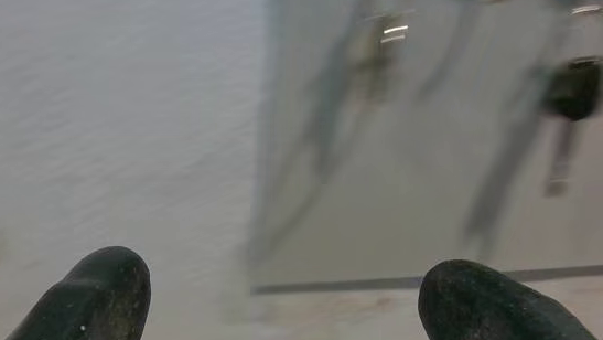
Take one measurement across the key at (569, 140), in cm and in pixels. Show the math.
True size ≈ 7.8 cm
Opposite edges: (566, 187), (575, 59)
Size in pixels = √((575 - 566)² + (187 - 59)²) = 128 px
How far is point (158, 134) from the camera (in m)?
0.215
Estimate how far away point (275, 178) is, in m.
0.235
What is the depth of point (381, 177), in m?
0.249
